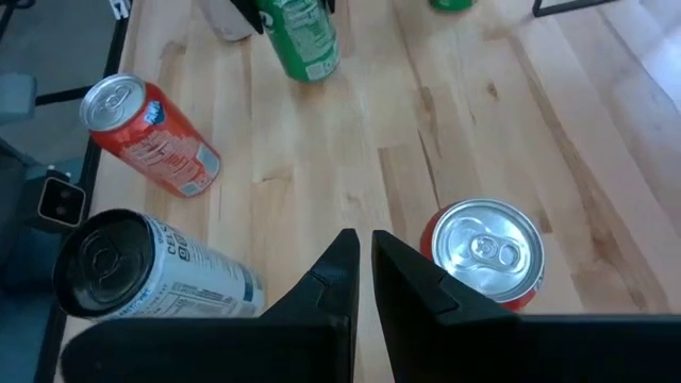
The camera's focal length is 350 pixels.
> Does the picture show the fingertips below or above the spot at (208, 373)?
Above
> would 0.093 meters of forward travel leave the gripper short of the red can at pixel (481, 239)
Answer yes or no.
No
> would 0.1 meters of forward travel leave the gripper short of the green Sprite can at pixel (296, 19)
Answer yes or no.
Yes
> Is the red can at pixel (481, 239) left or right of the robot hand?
Right
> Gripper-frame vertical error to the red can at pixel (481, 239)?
Down: 3.0 centimeters
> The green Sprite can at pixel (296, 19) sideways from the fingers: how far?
Left: 4.9 centimeters
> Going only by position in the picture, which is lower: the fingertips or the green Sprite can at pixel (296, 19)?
The fingertips
